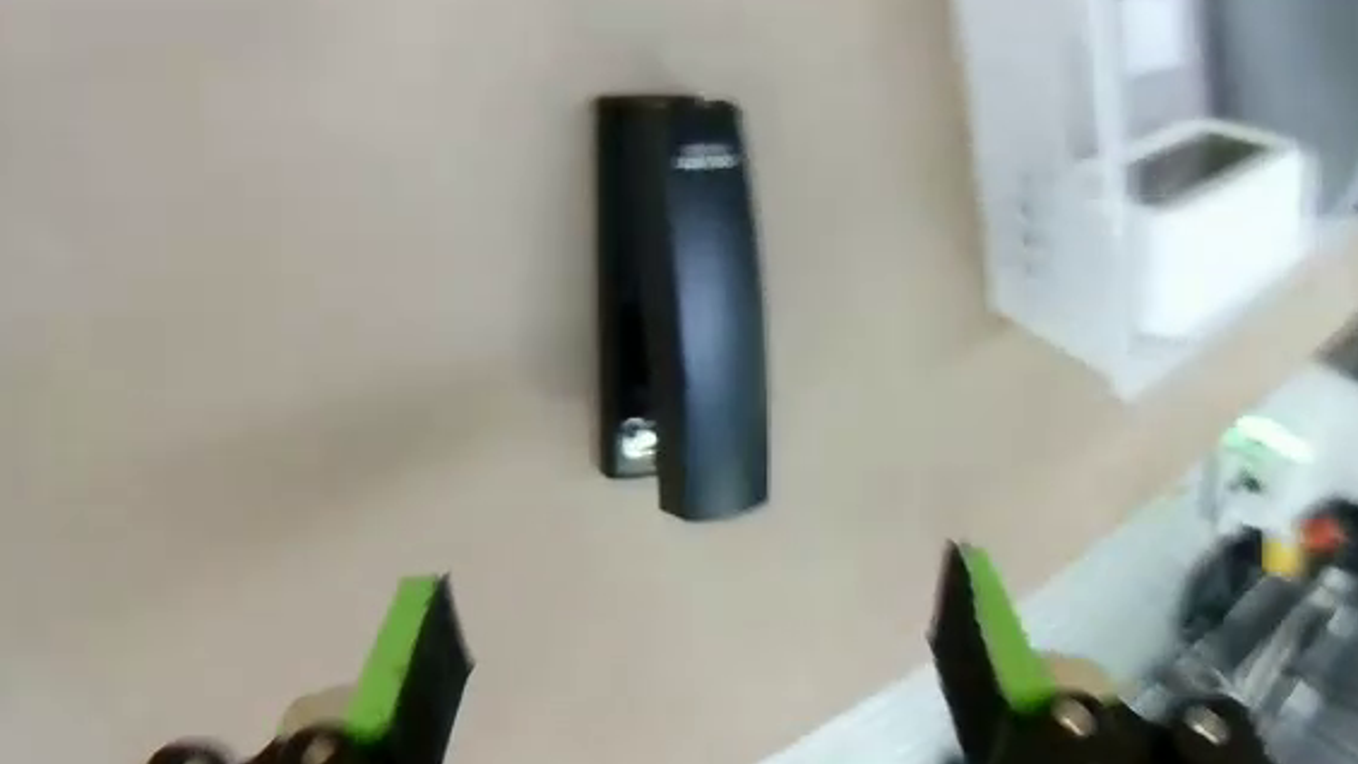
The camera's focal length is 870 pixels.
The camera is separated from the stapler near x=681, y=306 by 22.4 cm.
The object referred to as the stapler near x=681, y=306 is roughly 11.5 cm long.
